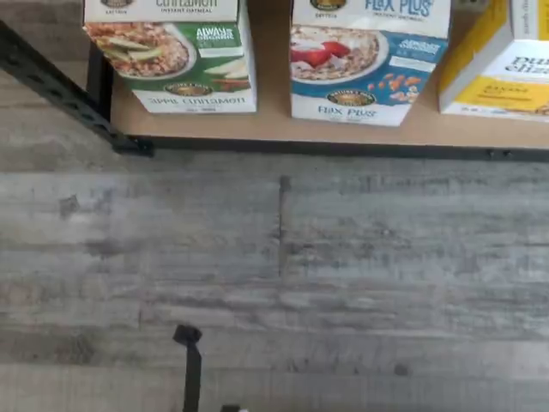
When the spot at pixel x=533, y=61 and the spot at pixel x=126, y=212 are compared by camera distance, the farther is the spot at pixel x=126, y=212.
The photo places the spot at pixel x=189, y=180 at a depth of 68.4 centimeters.
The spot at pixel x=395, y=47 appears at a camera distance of 42.4 centimeters.
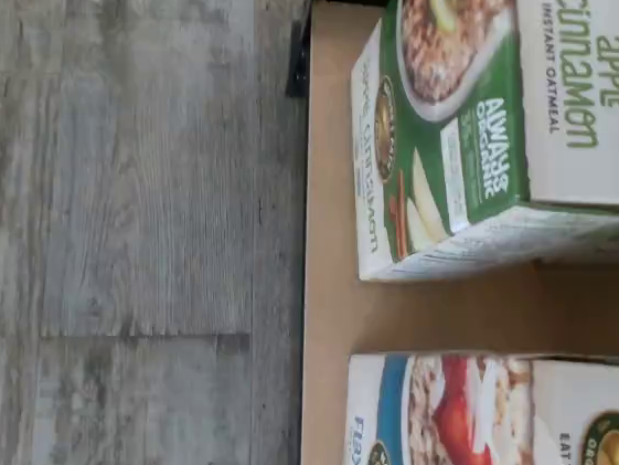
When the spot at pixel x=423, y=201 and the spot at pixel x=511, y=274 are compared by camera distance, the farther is the spot at pixel x=511, y=274.
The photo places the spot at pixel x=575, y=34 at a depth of 19.4 centimeters.
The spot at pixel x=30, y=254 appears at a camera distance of 44.0 centimeters.
